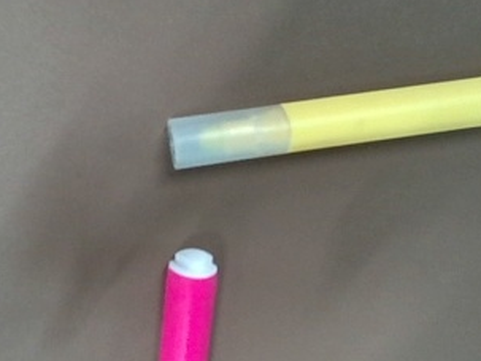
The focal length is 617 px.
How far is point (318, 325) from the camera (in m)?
0.21
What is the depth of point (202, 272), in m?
0.19
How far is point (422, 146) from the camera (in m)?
0.20
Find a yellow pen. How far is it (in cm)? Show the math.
Position in the image: (376, 116)
Endpoints: (372, 92), (379, 141)
Span in pixels = √((379 - 372)² + (141 - 92)²) = 49 px
Actual span ≈ 1.5 cm
Distance from the camera = focal length × actual span / span in pixels = 617 × 1.5 / 49 = 18.9 cm
